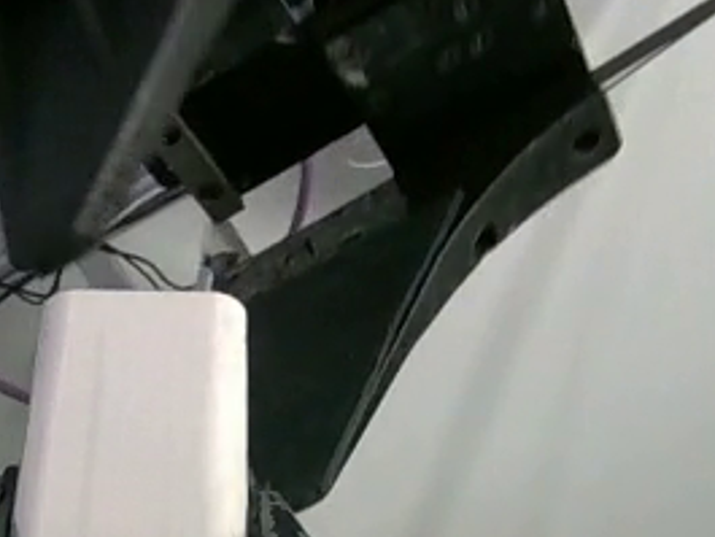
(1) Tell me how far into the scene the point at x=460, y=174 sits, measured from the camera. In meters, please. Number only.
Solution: 0.25
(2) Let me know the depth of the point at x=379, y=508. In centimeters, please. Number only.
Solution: 122
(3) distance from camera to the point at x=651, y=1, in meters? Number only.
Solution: 0.94
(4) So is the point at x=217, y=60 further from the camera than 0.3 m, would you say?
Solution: no
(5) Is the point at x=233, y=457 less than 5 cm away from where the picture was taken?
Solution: no
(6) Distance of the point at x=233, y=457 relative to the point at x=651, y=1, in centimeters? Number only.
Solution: 89
